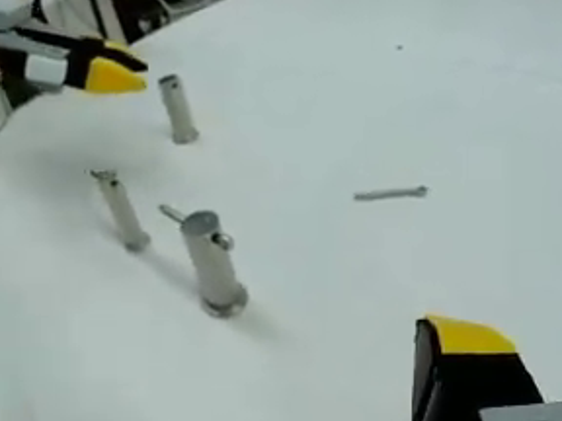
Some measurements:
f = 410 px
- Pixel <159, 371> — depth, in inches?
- 8in
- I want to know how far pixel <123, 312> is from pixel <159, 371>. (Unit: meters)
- 0.05m
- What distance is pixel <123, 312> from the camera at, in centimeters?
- 24cm
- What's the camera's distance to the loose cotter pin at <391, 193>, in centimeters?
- 29cm
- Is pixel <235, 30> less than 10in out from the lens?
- No
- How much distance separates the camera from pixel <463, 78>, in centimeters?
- 39cm
